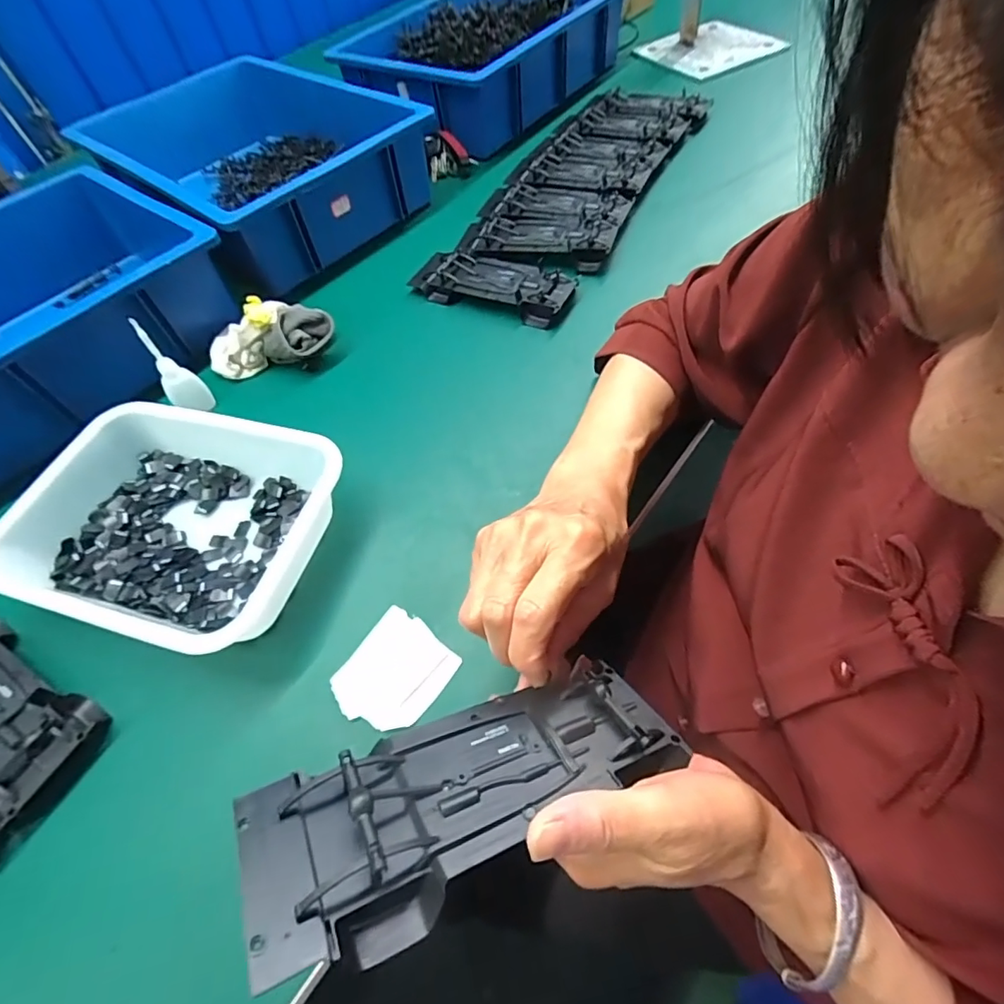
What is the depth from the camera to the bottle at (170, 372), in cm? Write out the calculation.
Opposite edges: (129, 323), (216, 401)
Physical size across the line of sight ≈ 11.4 cm
Size in pixels = √((216 − 129)² + (401 − 323)²) = 117 px
Focal length ≈ 520 px
Distance = focal length × physical size ÷ size in pixels = 520 × 11.4 ÷ 117 = 50.7 cm
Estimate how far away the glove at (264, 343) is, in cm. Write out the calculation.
Opposite edges: (213, 339), (333, 339)
Physical size across the line of sight ≈ 13.0 cm
Size in pixels = 333 − 213 = 120 px
Distance = focal length × physical size ÷ size in pixels = 520 × 13.0 ÷ 120 = 56.3 cm
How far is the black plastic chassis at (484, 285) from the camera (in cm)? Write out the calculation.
Opposite edges: (419, 269), (570, 306)
Physical size across the line of sight ≈ 18.0 cm
Size in pixels = √((570 − 419)² + (306 − 269)²) = 155 px
Distance = focal length × physical size ÷ size in pixels = 520 × 18.0 ÷ 155 = 60.4 cm
